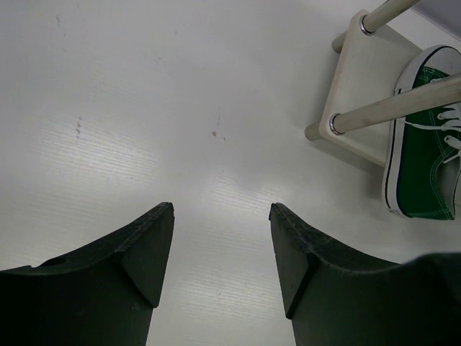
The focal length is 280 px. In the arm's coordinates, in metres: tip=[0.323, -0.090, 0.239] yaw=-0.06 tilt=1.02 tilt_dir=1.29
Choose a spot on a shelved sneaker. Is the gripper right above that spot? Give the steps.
Shelved sneaker: pixel (423, 165)
Spot straight below the gripper: (168, 205)
Offset right in the picture ≈ 0.321 m
Offset up in the picture ≈ 0.050 m
Picture right, in the arm's axes = (cos(yaw), sin(yaw)) = (cos(-0.06), sin(-0.06)) = (0.998, -0.060)
Picture up, in the arm's axes = (-sin(yaw), cos(yaw)) = (0.060, 0.998)
Move = offset right * picture right + offset up * picture up = 0.321 * (0.998, -0.060) + 0.050 * (0.060, 0.998) = (0.323, 0.031) m
Goal = tip + move = (0.323, -0.090) + (0.323, 0.031) = (0.646, -0.059) m
Distance to move = sqrt(0.323^2 + 0.031^2) = 0.324 m
Lined up (within 0.02 m)? 0.324 >= 0.02, so no
